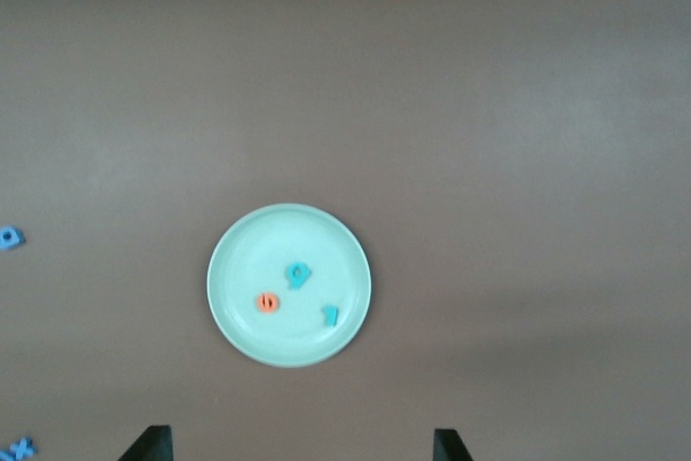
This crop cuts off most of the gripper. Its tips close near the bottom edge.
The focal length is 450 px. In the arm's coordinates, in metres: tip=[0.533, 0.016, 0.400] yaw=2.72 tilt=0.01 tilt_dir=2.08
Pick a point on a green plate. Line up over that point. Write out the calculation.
Green plate: at (262, 255)
Going straight down, the gripper lands at: (321, 285)
Offset right in the image: about -0.073 m
Offset up in the image: about 0.040 m
Image right, in the arm's axes = (cos(yaw), sin(yaw)) = (cos(2.72), sin(2.72)) = (-0.912, 0.409)
Image up, in the arm's axes = (-sin(yaw), cos(yaw)) = (-0.409, -0.912)
Move = offset right * image right + offset up * image up = -0.073 * (-0.912, 0.409) + 0.040 * (-0.409, -0.912) = (0.050, -0.066) m
New position = tip + move = (0.533, 0.016) + (0.050, -0.066) = (0.583, -0.050) m
Length of the move = sqrt(0.050^2 + (-0.066)^2) = 0.083 m
Already lined up (within 0.02 m)? 0.083 >= 0.02, so no
